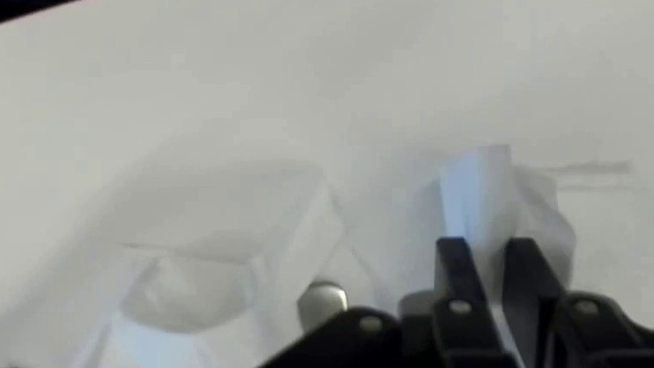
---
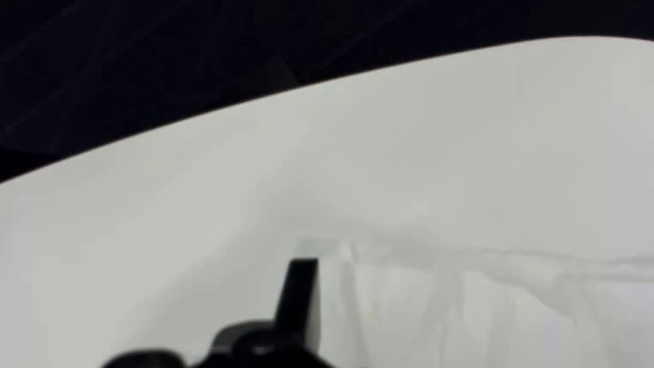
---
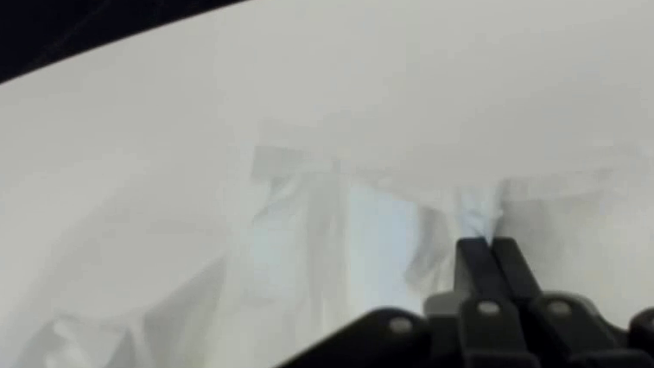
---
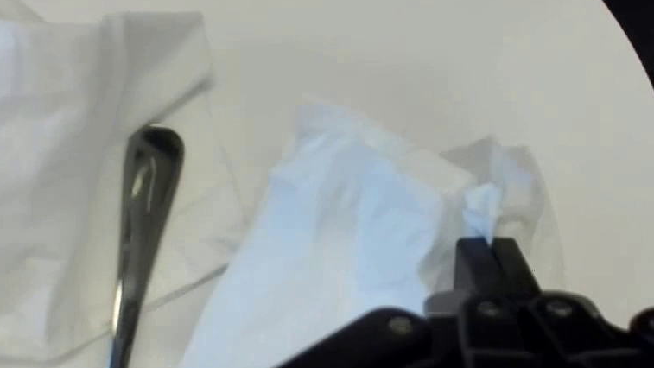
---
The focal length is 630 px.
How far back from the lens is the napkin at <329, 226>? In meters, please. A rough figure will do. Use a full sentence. The z-distance from the camera to the napkin at <329, 226> is 0.19 meters.
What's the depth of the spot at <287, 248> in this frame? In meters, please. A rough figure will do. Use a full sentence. In camera coordinates, the spot at <287, 248> has a depth of 0.20 meters.
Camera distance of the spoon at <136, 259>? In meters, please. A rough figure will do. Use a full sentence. The spoon at <136, 259> is at a depth of 0.22 meters.
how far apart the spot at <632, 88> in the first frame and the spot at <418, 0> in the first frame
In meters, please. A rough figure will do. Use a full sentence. The vector from the spot at <632, 88> in the first frame to the spot at <418, 0> in the first frame has a length of 0.09 meters.
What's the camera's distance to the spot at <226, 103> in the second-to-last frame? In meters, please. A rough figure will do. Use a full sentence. The distance between the lens and the spot at <226, 103> in the second-to-last frame is 0.22 meters.
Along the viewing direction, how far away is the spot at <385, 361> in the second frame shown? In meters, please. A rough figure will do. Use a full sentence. Seen from the camera, the spot at <385, 361> in the second frame shown lies at a depth of 0.24 meters.
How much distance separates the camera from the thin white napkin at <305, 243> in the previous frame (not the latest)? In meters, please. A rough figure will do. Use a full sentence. The thin white napkin at <305, 243> in the previous frame (not the latest) sits 0.20 meters from the camera.
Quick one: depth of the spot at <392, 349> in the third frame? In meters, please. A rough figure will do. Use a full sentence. Along the camera's viewing axis, the spot at <392, 349> in the third frame is 0.11 meters out.
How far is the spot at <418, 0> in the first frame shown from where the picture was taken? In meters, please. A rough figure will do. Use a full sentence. The distance from the camera to the spot at <418, 0> in the first frame shown is 0.23 meters.
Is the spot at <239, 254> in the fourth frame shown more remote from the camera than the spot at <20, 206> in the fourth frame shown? Yep
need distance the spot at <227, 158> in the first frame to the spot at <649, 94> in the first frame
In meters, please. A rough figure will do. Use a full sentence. The 3D distance between the spot at <227, 158> in the first frame and the spot at <649, 94> in the first frame comes to 0.16 meters.
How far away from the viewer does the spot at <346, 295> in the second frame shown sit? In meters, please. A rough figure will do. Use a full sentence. The scene depth at the spot at <346, 295> in the second frame shown is 0.25 meters.
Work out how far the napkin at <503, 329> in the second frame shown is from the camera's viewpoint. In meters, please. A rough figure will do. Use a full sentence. The napkin at <503, 329> in the second frame shown has a depth from the camera of 0.24 meters.
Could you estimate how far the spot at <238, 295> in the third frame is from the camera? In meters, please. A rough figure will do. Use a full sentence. The spot at <238, 295> in the third frame sits 0.21 meters from the camera.
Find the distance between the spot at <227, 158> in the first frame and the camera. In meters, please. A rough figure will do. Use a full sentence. The camera sees the spot at <227, 158> in the first frame at a depth of 0.24 meters.
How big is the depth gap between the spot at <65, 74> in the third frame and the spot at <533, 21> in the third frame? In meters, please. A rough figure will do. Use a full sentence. How much farther the spot at <65, 74> in the third frame is than the spot at <533, 21> in the third frame from the camera: 0.04 meters.
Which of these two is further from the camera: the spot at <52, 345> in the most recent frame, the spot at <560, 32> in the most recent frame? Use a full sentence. Between the spot at <52, 345> in the most recent frame and the spot at <560, 32> in the most recent frame, the greater distance from the camera belongs to the spot at <560, 32> in the most recent frame.
